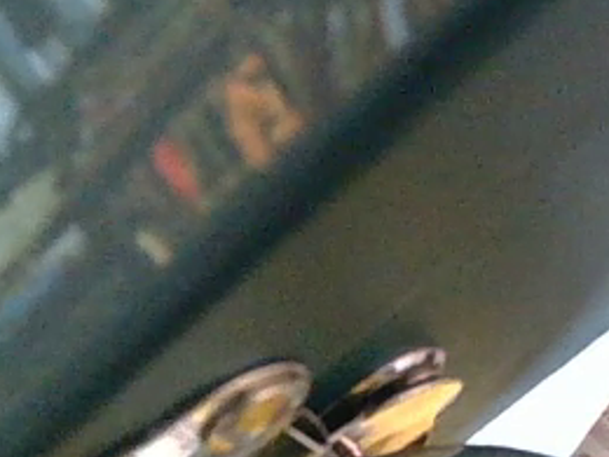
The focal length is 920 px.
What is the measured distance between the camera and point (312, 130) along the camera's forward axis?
4.5 centimetres

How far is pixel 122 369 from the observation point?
0.05 metres

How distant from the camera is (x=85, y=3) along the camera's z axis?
43 mm

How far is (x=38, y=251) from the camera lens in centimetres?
4.6

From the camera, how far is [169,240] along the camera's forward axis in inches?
1.84

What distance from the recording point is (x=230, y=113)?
4.5cm

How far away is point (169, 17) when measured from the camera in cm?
4.3

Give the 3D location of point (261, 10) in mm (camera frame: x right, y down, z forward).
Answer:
(-2, -10, 43)

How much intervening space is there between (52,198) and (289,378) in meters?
0.02

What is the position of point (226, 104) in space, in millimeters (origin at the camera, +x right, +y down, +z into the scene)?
(-4, -6, 45)

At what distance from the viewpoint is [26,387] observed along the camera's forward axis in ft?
0.16

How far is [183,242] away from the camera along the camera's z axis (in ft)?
0.15

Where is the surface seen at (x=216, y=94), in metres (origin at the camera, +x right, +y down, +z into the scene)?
(-0.004, -0.006, 0.044)

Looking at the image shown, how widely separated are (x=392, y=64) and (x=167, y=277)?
0.02 metres
